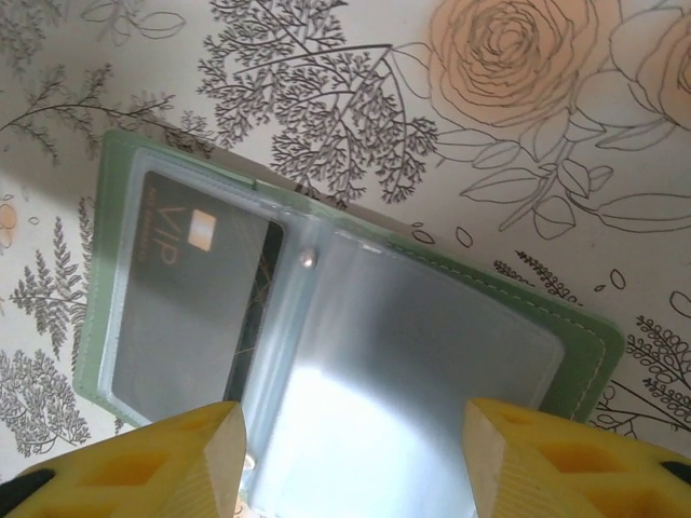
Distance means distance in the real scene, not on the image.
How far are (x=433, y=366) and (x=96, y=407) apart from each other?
0.146 meters

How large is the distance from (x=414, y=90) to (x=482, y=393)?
0.078 metres

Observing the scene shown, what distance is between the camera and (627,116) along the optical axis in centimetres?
8.8

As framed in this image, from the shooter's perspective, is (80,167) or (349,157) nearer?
(349,157)

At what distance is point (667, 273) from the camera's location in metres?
0.088

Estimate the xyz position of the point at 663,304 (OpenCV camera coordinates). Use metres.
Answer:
(0.067, 0.010, 0.089)

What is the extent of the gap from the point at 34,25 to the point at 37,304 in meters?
0.114

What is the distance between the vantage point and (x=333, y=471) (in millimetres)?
126

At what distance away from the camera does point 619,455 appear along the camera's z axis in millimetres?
65

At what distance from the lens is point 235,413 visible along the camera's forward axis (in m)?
0.088

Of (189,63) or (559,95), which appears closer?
(559,95)

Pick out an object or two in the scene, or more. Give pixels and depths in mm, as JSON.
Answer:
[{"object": "card holder", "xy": [131, 194], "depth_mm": 141}]

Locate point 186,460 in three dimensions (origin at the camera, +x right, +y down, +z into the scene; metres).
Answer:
(-0.026, 0.032, 0.066)

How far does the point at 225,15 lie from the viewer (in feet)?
0.417

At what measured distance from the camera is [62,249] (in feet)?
0.564

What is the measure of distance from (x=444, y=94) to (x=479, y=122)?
1.1 centimetres

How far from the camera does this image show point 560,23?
0.091 meters
